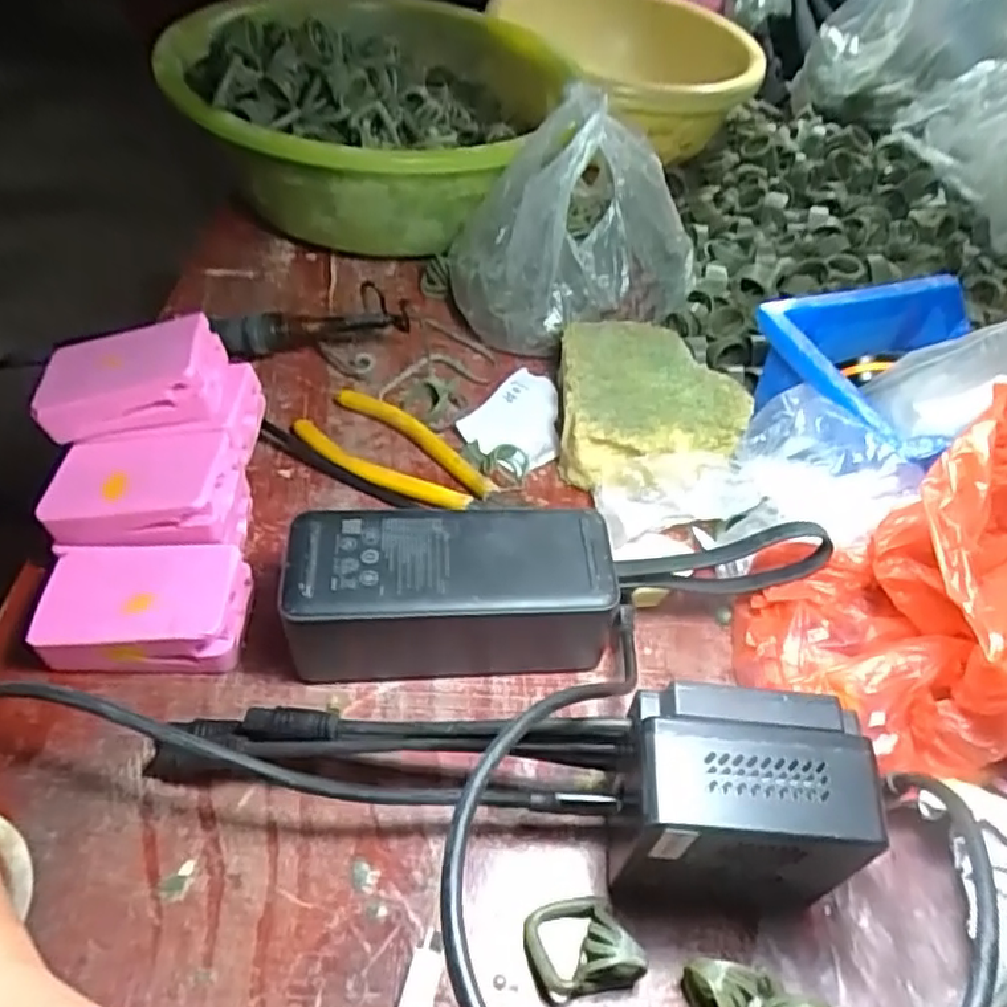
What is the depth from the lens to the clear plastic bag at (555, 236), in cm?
46.6
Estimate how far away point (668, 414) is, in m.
0.419
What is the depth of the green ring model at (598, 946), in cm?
26.8
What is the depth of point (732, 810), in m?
0.252
